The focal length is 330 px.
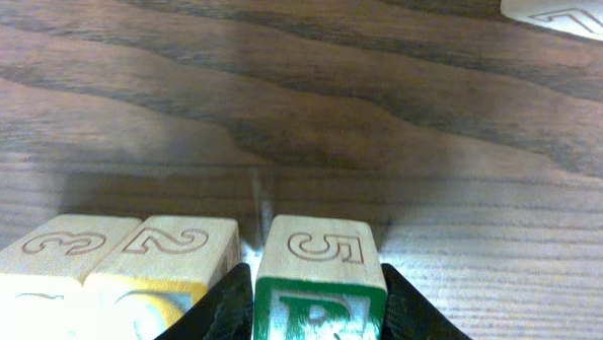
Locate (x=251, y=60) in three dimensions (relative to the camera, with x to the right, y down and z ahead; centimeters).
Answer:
(-1.3, -2.9, 8.8)

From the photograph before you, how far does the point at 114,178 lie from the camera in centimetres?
10.1

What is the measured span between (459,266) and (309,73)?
77 millimetres

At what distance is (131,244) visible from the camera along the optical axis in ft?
0.293

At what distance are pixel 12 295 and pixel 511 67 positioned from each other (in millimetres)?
137

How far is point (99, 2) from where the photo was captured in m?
0.085

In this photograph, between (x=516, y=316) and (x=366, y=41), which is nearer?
(x=366, y=41)

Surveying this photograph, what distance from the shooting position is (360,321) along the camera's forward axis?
0.247 ft

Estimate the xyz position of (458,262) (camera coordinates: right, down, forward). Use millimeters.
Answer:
(51, 30, 105)

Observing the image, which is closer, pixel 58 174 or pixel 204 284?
pixel 204 284

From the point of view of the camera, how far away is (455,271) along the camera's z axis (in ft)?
0.347

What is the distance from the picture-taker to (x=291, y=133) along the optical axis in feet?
0.308

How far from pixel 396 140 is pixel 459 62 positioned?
2.6cm

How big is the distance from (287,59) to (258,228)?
5.2cm

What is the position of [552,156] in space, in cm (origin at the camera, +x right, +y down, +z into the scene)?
(7.2, -0.4, 9.2)

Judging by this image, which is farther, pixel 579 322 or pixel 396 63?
pixel 579 322

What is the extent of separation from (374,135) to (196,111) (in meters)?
0.051

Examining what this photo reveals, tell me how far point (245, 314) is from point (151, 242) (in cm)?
3.2

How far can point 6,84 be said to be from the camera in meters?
0.094

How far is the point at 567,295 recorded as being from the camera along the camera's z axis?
10.7cm

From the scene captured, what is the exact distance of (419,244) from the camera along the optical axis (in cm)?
10.3
